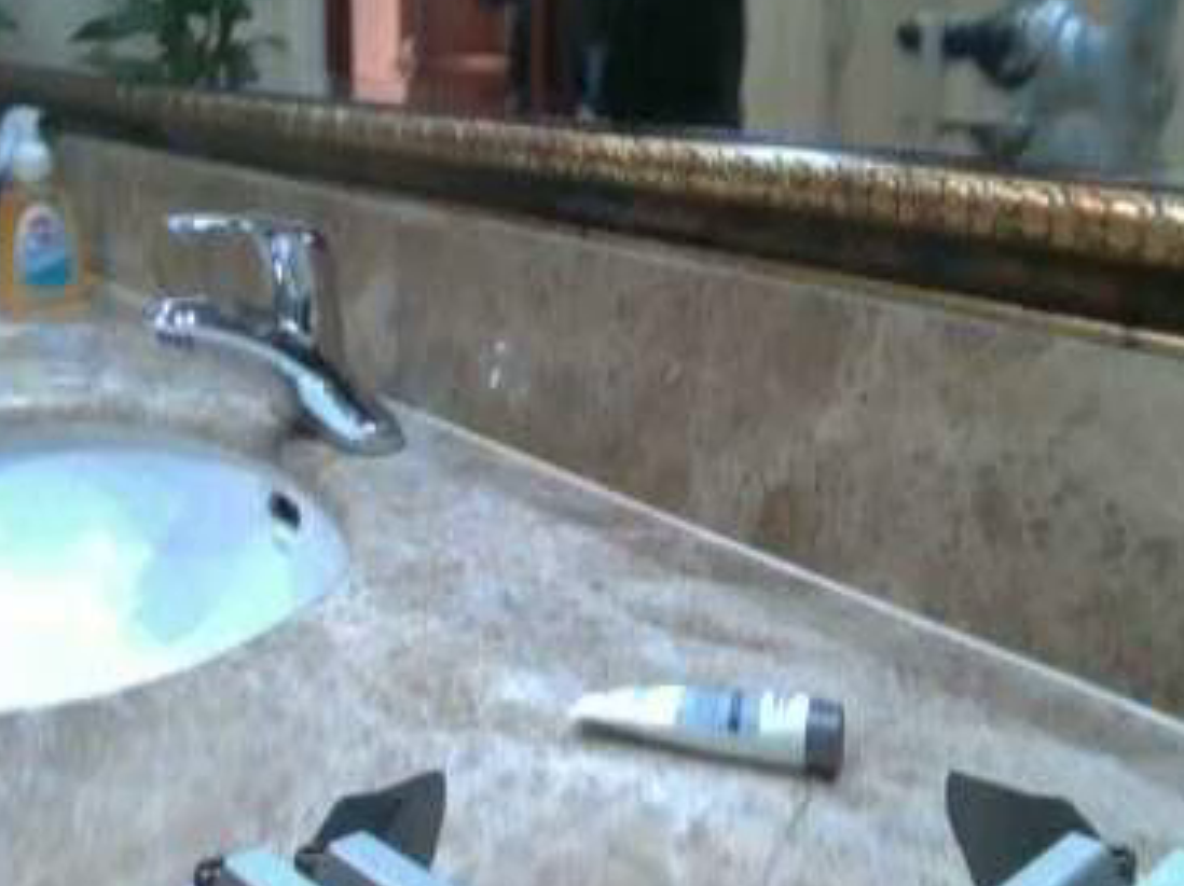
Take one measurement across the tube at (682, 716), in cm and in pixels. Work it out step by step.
Real size ~ 11.6 cm
Edge pixels: (578, 702), (843, 740)
Size in pixels = sqrt((843 - 578)**2 + (740 - 702)**2) = 268 px
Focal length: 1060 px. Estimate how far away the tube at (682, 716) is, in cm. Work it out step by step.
Depth = focal length * real size / size in pixels = 1060 * 11.6 / 268 = 45.9 cm
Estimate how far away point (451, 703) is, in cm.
47.9
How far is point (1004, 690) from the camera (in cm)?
50.0
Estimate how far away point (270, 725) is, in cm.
45.9
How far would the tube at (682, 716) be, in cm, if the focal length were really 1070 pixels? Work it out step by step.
Depth = focal length * real size / size in pixels = 1070 * 11.6 / 268 = 46.3 cm
